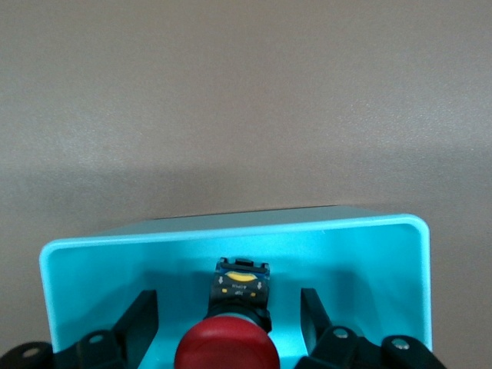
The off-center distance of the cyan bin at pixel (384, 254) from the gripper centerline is 72 mm right.
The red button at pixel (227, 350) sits 63 mm from the gripper's fingertips.
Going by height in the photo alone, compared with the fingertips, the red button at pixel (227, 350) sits lower.
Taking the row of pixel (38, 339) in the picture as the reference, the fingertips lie above it.
